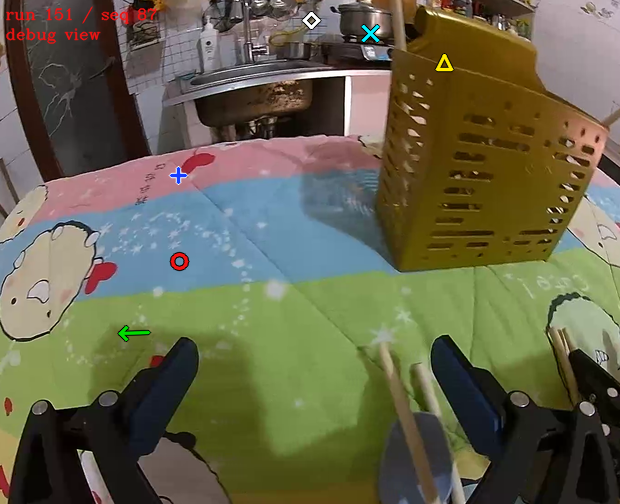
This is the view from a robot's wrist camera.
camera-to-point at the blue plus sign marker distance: 26.7 centimeters.
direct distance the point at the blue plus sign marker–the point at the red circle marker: 12.9 centimeters.
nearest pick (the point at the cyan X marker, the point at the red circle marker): The point at the red circle marker.
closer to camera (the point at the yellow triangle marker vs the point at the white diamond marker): The point at the yellow triangle marker.
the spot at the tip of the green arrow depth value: 14.1 centimeters.
